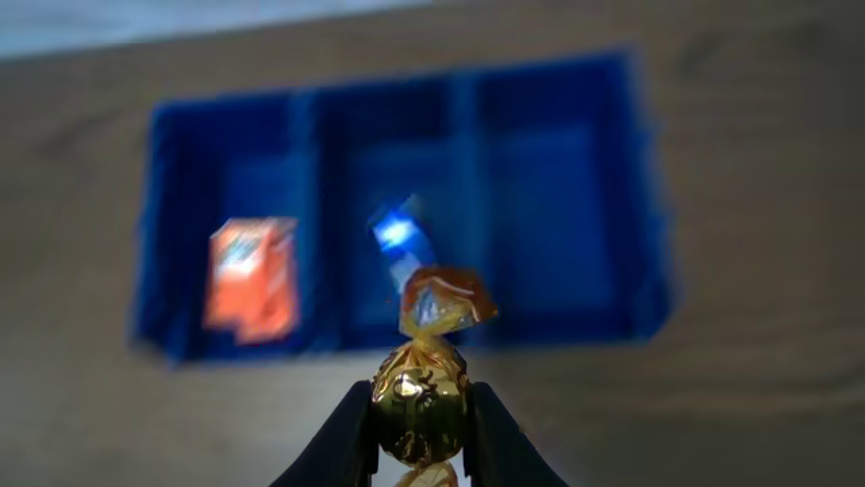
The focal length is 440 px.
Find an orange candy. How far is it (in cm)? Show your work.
Position in the image: (250, 276)
Opposite edges: (252, 218), (252, 344)
Apparent size = 344 - 218 = 126 px
Physical size ~ 8.4 cm
Depth = focal length * physical size / apparent size = 440 * 8.4 / 126 = 29.3 cm
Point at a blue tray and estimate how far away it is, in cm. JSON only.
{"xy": [635, 203], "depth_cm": 24.7}
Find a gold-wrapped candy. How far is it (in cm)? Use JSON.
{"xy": [421, 386], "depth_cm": 8.3}
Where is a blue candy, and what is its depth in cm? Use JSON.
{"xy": [399, 237], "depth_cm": 26.5}
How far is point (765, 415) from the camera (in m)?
0.281
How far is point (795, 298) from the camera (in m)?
0.298
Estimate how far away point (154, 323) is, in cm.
26.3
